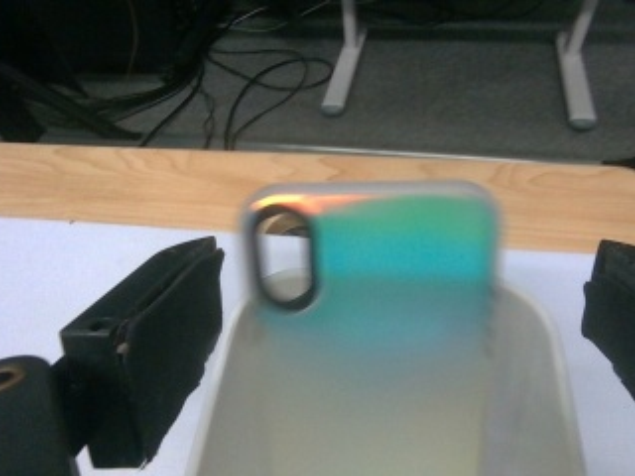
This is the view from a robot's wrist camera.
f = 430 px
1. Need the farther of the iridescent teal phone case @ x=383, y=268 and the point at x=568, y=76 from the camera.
point at x=568, y=76
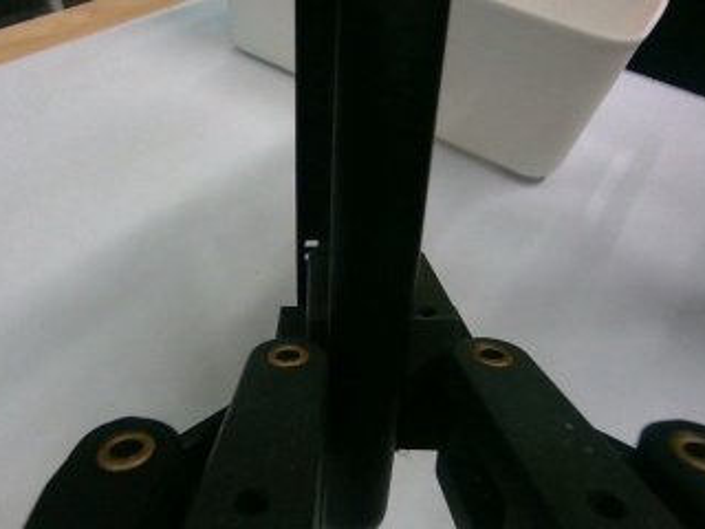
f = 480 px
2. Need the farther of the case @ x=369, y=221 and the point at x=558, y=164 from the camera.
point at x=558, y=164
